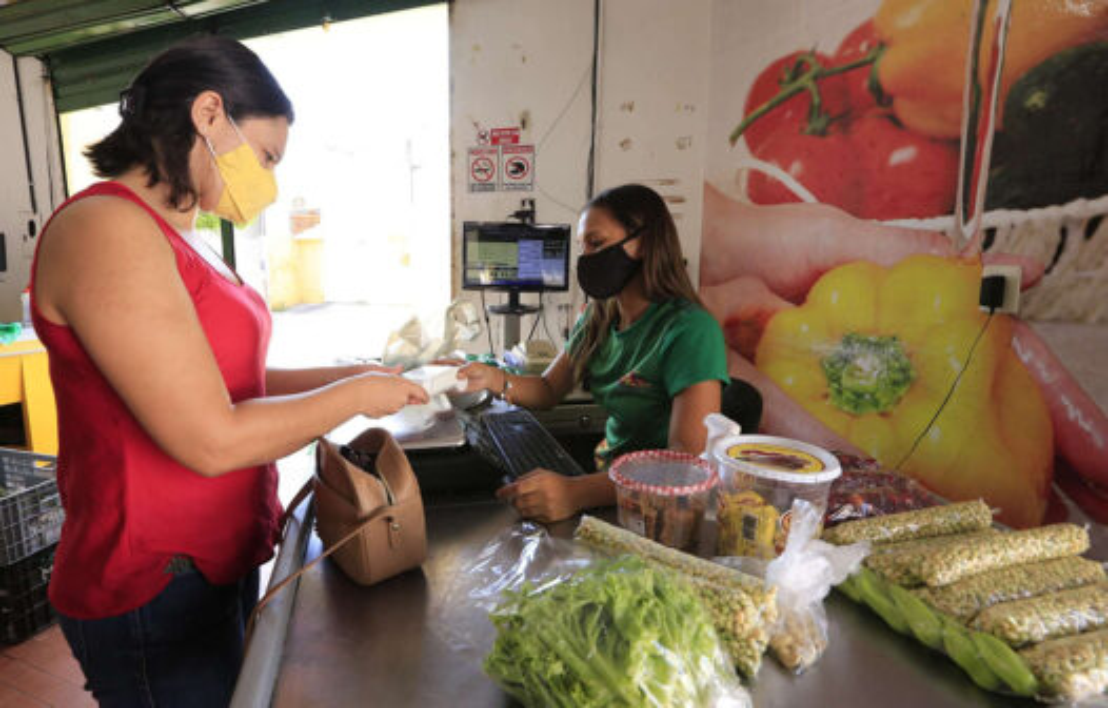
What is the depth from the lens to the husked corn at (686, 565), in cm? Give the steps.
Edge pixels: (577, 527), (774, 596)
Physical span across the line of sight ≈ 30.6 cm
Span in pixels = sqrt((774 - 577)^2 + (596 - 527)^2) = 209 px
Focal length ≈ 580 px
Distance = focal length * physical span / span in pixels = 580 * 30.6 / 209 = 84.9 cm
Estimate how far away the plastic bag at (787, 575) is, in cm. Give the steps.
Edge pixels: (768, 634), (869, 550)
Physical span across the line of sight ≈ 16.9 cm
Span in pixels = sqrt((869 - 768)^2 + (634 - 550)^2) = 131 px
Distance = focal length * physical span / span in pixels = 580 * 16.9 / 131 = 74.8 cm
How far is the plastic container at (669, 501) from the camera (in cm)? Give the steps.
Edge pixels: (609, 477), (716, 477)
Physical span across the line of sight ≈ 17.7 cm
Span in pixels = 716 - 609 = 107 px
Distance = focal length * physical span / span in pixels = 580 * 17.7 / 107 = 95.9 cm
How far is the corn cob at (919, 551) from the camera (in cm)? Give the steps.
Edge pixels: (864, 561), (989, 545)
Physical span across the line of sight ≈ 18.6 cm
Span in pixels = sqrt((989 - 864)^2 + (561 - 545)^2) = 126 px
Distance = focal length * physical span / span in pixels = 580 * 18.6 / 126 = 85.6 cm
